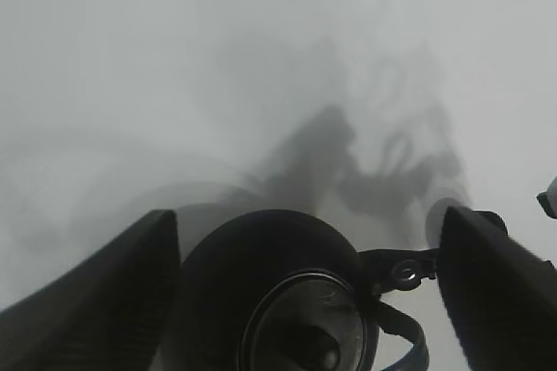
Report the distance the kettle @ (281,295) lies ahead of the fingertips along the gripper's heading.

about 103 mm

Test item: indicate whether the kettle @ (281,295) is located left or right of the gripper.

left

